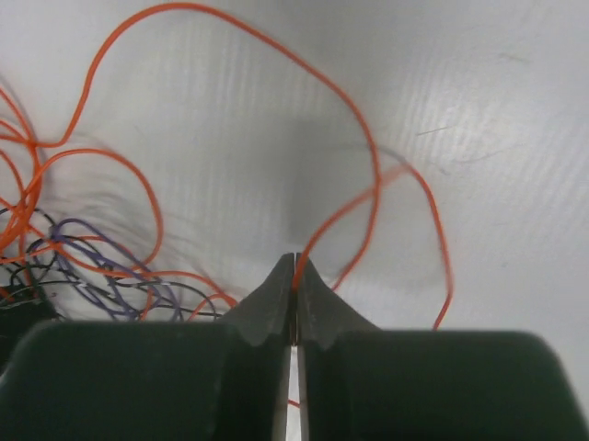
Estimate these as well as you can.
Please identify which of the point at column 288, row 288 and the point at column 58, row 58 is nearest the camera.
(A) the point at column 288, row 288
(B) the point at column 58, row 58
A
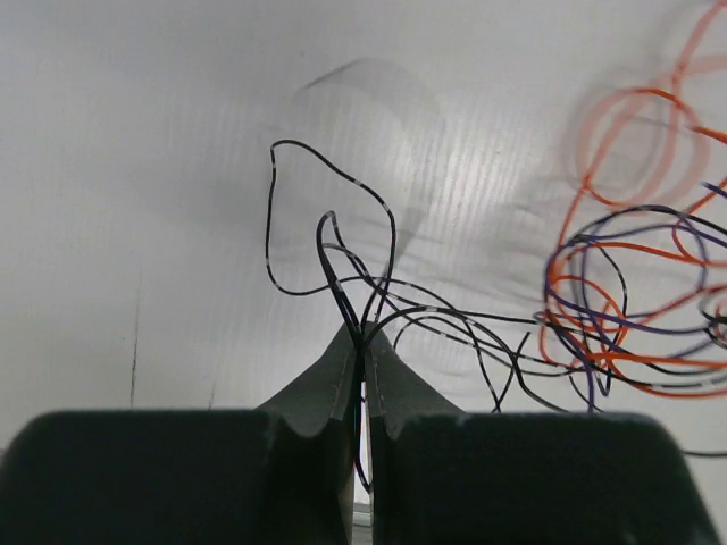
Please identify which of the point at column 142, row 77 and the point at column 449, row 438 is nearest the camera.
(A) the point at column 449, row 438
(B) the point at column 142, row 77
A
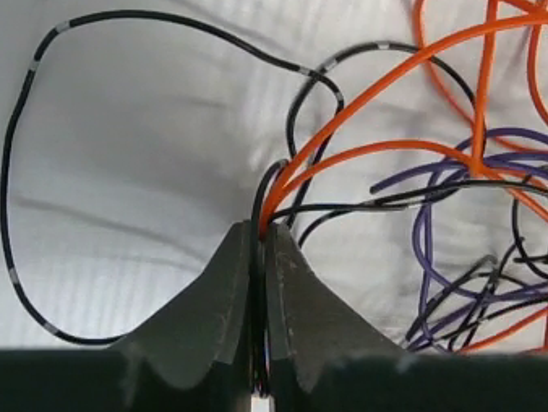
Please identify which of the point at column 339, row 273 and the point at column 172, row 349 is nearest the camera.
(A) the point at column 172, row 349
(B) the point at column 339, row 273
A
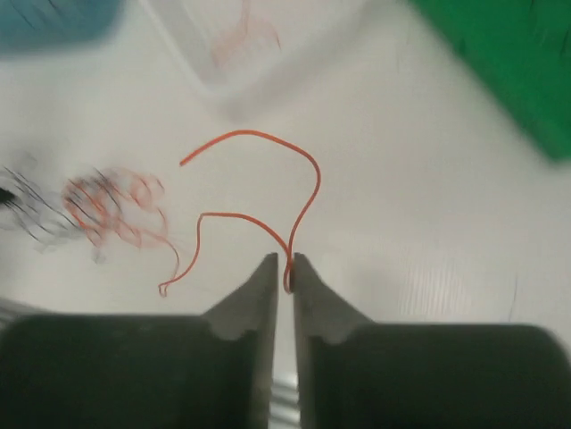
Please identify which of the point at column 78, row 63 and the point at column 393, row 44 is nearest the camera.
(A) the point at column 78, row 63
(B) the point at column 393, row 44
B
